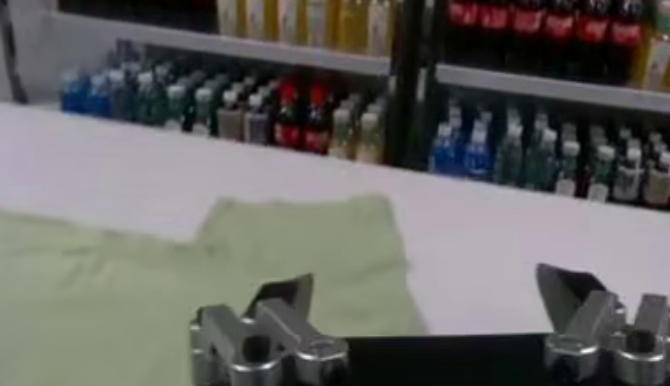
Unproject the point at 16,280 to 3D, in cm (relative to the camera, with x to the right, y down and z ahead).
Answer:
(-23.2, 6.3, 47.0)

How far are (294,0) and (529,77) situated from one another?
0.56 m

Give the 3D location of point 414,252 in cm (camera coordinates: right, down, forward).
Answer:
(7.1, 5.2, 51.4)

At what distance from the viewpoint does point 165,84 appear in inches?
62.05

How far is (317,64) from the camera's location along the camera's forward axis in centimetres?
135.4

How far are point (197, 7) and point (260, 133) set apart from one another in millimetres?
333

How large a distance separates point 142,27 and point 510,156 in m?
0.92

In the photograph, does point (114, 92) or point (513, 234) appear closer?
point (513, 234)

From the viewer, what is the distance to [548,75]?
48.53 inches

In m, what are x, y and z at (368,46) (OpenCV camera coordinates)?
(0.078, -0.334, 1.328)

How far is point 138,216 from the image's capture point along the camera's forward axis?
0.55 meters

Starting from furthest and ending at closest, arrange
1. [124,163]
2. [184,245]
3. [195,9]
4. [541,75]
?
[195,9] > [541,75] > [124,163] > [184,245]

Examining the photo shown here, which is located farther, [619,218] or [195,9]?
[195,9]

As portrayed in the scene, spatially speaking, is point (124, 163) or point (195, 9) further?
point (195, 9)

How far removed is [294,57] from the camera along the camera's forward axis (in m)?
1.36

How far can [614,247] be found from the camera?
0.53m

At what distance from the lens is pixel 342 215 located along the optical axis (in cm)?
56.3

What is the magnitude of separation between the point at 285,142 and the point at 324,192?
0.89 metres

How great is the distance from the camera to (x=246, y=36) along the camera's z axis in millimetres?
1406

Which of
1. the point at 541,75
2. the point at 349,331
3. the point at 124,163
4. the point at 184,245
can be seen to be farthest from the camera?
the point at 541,75

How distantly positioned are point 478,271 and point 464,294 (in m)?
0.04

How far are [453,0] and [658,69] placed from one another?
0.47 m

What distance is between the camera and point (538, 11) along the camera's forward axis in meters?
1.20
